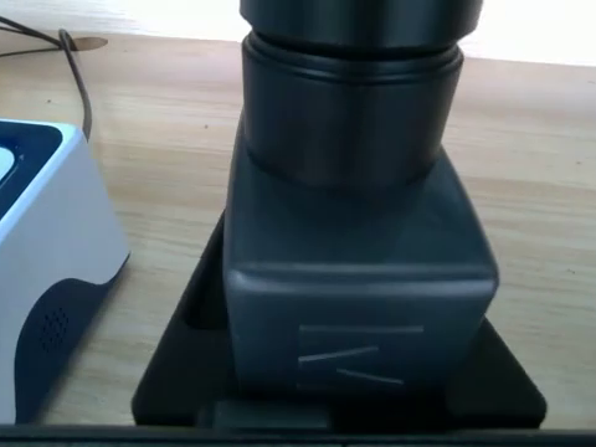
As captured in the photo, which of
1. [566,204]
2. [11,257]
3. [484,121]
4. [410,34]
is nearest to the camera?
[410,34]

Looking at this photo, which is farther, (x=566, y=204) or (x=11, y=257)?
(x=566, y=204)

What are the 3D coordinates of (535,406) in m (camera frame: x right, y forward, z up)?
(0.040, 0.069, -0.031)

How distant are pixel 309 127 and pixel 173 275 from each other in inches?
5.65

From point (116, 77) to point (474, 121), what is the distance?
11.80 inches

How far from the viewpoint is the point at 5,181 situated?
12.2cm

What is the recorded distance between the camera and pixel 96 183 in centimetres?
14.9

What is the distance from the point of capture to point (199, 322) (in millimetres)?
81

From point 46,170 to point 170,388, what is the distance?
3.62 inches

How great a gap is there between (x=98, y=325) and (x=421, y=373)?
140mm

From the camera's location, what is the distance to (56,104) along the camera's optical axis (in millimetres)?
313

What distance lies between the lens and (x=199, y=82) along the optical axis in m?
0.35

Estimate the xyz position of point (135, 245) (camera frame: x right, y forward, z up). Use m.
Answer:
(-0.080, 0.199, -0.011)

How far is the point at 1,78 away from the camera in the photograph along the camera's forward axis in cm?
34.9

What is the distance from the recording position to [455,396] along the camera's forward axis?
0.229 ft

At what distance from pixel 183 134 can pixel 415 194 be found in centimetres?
24.3

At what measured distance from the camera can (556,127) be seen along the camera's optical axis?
296 mm

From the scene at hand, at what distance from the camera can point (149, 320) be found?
0.17 metres

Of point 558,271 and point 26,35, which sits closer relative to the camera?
point 558,271

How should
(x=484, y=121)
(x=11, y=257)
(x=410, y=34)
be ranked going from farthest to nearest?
(x=484, y=121) → (x=11, y=257) → (x=410, y=34)

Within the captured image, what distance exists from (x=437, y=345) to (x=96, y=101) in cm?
33.7

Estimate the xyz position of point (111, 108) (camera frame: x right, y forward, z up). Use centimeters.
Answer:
(-14.5, 30.9, 8.8)

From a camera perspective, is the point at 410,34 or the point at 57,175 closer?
the point at 410,34
